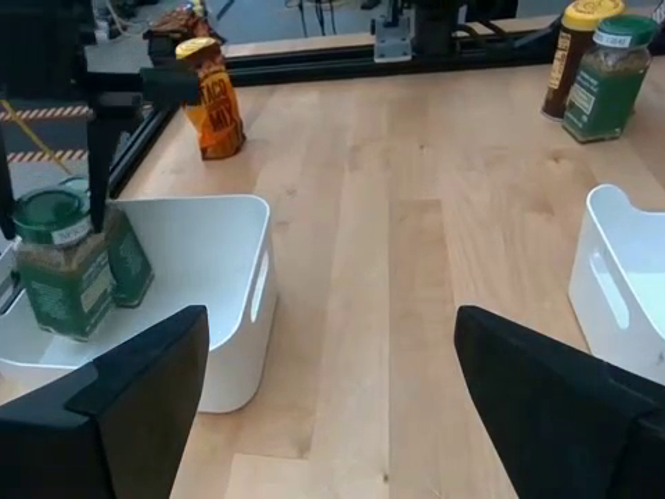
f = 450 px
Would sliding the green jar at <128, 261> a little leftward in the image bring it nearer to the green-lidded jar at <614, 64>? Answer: No.
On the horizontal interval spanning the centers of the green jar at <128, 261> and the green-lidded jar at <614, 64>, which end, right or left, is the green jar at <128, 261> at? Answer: Left.
